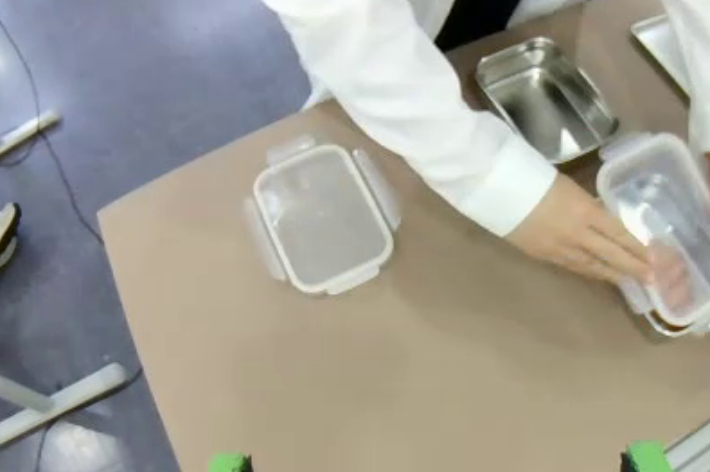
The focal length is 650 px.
- Give the depth of the container seen at (320, 207) relative to the camera.
1: 0.786 metres 2: 0.399 metres
- 1
- is the container seen at (320, 207) thinner than 0.32 metres across
1: No 2: Yes
- 2
